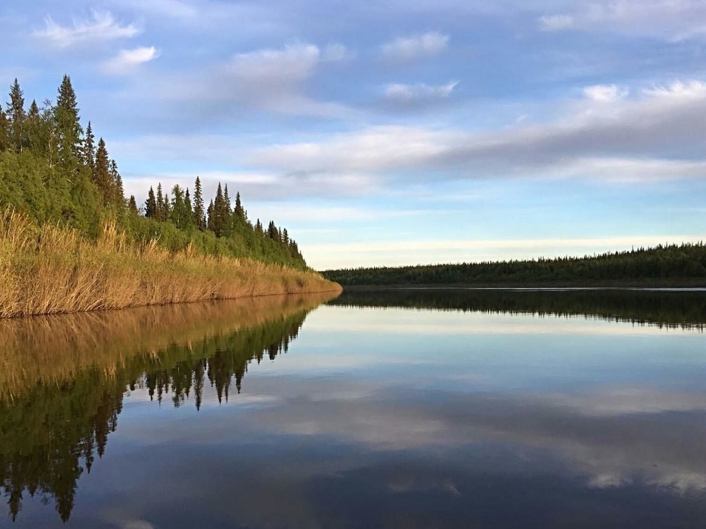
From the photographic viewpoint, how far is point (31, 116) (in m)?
52.9

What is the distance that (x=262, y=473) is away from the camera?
154 inches

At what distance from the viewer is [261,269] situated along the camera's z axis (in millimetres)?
45571

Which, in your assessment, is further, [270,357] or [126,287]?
[126,287]

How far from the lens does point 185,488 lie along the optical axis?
3.65 m

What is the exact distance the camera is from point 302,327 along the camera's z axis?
16.0m

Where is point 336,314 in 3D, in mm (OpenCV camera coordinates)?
(-705, 2072, 22804)

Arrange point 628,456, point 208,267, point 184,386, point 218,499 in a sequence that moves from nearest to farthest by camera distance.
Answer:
point 218,499
point 628,456
point 184,386
point 208,267

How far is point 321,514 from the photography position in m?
3.24

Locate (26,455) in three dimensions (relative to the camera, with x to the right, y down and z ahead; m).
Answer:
(-2.51, 1.47, 4.21)

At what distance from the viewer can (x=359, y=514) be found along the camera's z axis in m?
3.24

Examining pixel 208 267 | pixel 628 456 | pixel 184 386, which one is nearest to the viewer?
pixel 628 456

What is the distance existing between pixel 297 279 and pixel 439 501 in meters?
54.9

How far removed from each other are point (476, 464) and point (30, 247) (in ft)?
56.2

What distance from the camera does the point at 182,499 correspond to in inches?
137

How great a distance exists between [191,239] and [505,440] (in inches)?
1512

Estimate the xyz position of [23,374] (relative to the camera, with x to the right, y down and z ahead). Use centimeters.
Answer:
(-451, 150, 748)

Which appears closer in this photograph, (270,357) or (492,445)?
(492,445)

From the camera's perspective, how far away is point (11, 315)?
623 inches

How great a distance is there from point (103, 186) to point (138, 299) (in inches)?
2105

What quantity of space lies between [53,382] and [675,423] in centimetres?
702

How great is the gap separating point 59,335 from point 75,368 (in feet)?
14.1

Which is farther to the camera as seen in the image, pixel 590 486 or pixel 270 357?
pixel 270 357
